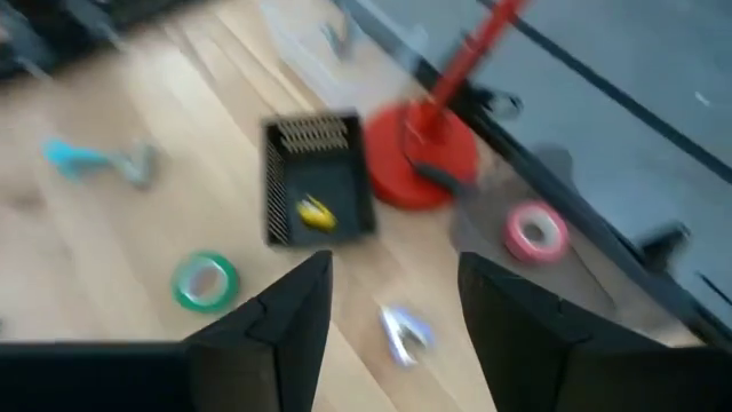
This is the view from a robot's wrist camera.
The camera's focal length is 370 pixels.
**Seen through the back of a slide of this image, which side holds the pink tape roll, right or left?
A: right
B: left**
B

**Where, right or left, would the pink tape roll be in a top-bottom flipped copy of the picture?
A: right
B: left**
A

